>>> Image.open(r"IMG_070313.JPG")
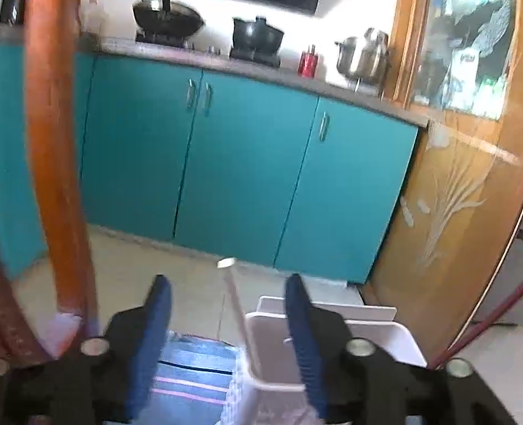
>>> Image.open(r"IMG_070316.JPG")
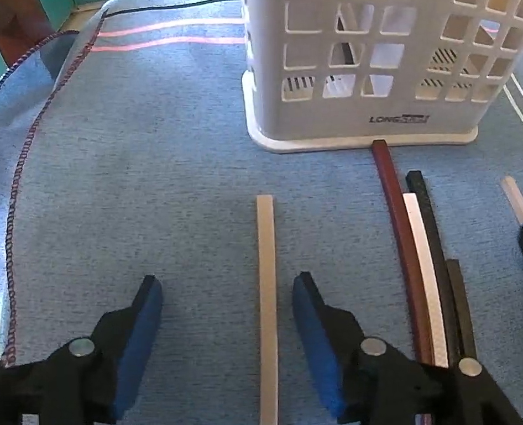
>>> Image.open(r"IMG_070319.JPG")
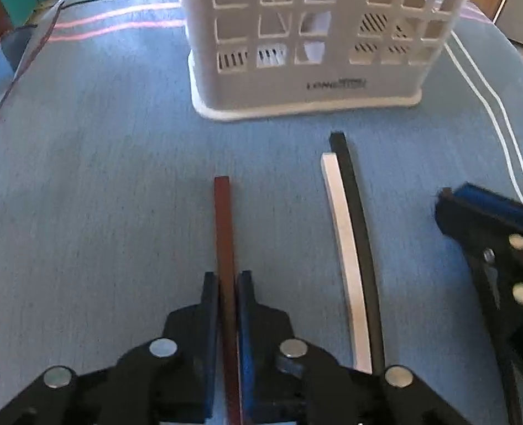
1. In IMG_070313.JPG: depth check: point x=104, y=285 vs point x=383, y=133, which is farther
point x=383, y=133
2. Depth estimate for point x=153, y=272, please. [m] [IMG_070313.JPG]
1.21 meters
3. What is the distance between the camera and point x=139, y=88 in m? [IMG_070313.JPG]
1.13 meters
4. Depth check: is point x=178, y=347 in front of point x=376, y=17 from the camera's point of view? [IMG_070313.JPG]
yes
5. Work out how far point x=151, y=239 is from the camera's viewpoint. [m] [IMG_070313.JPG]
1.36 meters
